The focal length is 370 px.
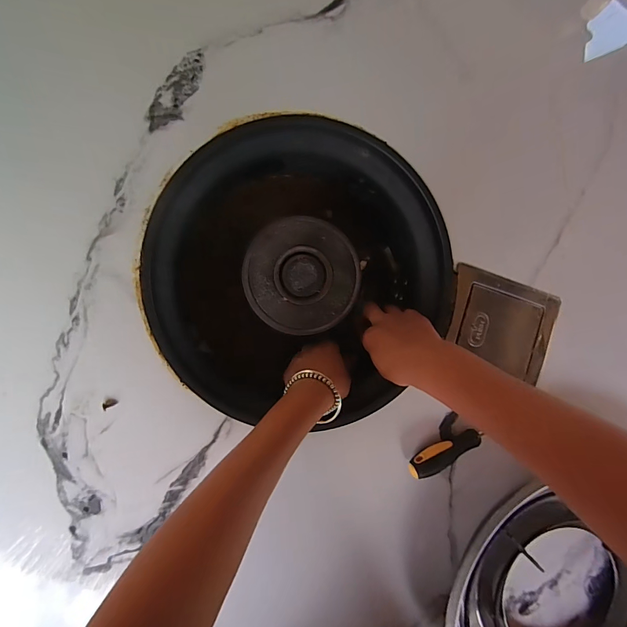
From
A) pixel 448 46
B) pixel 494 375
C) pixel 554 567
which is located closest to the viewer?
pixel 494 375

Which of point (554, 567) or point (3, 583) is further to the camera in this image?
point (3, 583)

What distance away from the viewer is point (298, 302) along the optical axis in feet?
1.357

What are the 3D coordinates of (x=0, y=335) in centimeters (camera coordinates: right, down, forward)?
(-119.3, 8.5, 140.3)

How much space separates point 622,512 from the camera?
225 millimetres

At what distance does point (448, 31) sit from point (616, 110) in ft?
0.758

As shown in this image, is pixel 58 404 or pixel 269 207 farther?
pixel 269 207

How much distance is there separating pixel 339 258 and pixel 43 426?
0.344m

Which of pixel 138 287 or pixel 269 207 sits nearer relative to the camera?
pixel 138 287

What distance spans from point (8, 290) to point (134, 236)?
1.376 metres

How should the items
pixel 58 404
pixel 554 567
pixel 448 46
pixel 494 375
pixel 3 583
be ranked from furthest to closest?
pixel 3 583 > pixel 554 567 > pixel 448 46 > pixel 58 404 > pixel 494 375

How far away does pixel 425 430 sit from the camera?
16.48 inches

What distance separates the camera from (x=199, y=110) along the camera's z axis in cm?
37.4

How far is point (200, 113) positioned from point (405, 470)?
1.442ft

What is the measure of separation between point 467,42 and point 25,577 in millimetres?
2069

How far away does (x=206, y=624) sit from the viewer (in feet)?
0.803

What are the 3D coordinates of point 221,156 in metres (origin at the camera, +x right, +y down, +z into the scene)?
(-0.100, -0.171, 0.399)

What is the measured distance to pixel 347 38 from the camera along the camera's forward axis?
399 millimetres

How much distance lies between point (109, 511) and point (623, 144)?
2.333 ft

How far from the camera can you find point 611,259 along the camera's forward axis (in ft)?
1.560

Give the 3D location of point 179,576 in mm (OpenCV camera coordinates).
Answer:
(-87, 171, 240)

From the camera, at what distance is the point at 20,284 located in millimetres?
1391

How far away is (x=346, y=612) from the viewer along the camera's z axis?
0.410m
